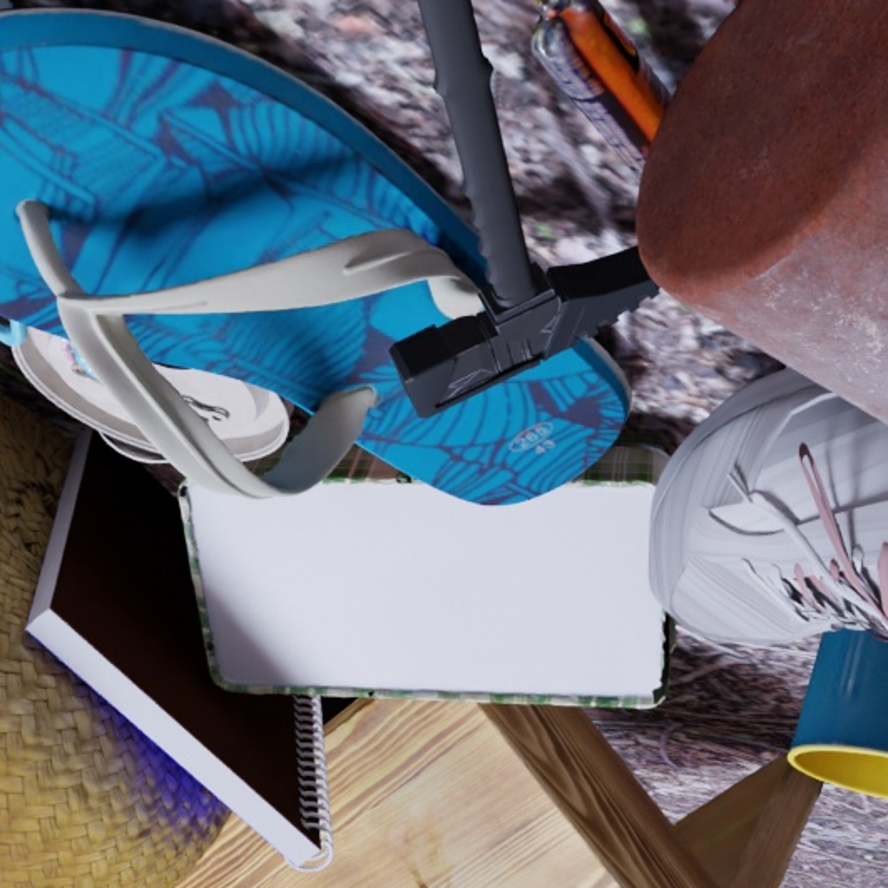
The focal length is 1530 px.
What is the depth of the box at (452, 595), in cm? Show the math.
Edges: (195, 589), (650, 580)
Actual size ≈ 19.3 cm
Apparent size = sqrt((650 - 195)^2 + (589 - 580)^2) = 455 px
Distance from the camera = focal length * actual size / apparent size = 1530 * 19.3 / 455 = 64.9 cm
